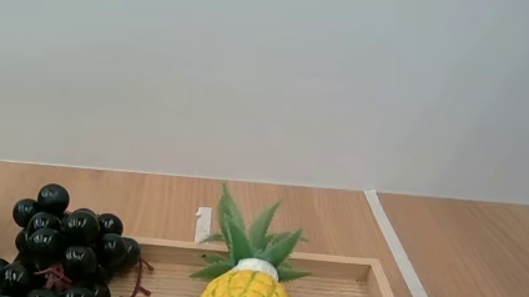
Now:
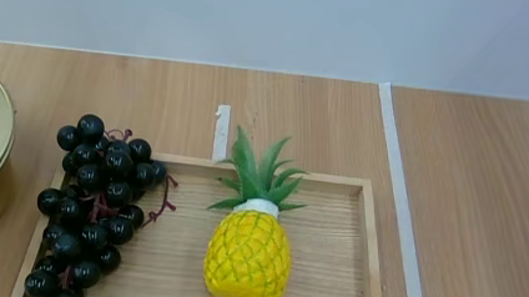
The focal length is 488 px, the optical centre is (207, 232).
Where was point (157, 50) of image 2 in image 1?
[134, 163]
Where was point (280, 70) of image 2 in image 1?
[261, 181]
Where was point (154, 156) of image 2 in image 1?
[126, 236]
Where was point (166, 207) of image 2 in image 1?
[139, 293]
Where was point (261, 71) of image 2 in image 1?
[242, 182]
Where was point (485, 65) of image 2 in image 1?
[468, 167]
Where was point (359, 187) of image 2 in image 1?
[367, 267]
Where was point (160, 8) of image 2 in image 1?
[137, 116]
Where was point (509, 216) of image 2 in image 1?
out of view
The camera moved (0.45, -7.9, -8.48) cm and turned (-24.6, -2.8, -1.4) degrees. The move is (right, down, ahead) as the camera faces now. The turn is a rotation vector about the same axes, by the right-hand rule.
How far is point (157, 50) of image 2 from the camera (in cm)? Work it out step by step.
Match in image 1: (134, 163)
Lens distortion: small
Corrected for the turn = (134, 163) rotated by (24.6, 2.8, 1.4) degrees = (153, -81)
Shift in y = -81 - 50 = -131 px
Pixels from centre = -81 - 232 = -313 px
Depth = (focal length * move down - pixels from centre * move ahead) / shift = (488 * (-7.9) - (-313) * (-8.48)) / (-131) = (-3855.2 - 2654.24) / (-131) = -6509.44 / (-131) = 49.7 cm
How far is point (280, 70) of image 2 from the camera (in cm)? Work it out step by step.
Match in image 1: (261, 181)
Lens distortion: small
Corrected for the turn = (261, 181) rotated by (24.6, 2.8, 1.4) degrees = (300, -56)
Shift in y = -56 - 70 = -126 px
Pixels from centre = -56 - 232 = -288 px
Depth = (focal length * move down - pixels from centre * move ahead) / shift = (488 * (-7.9) - (-288) * (-8.48)) / (-126) = (-3855.2 - 2442.24) / (-126) = -6297.44 / (-126) = 50.0 cm
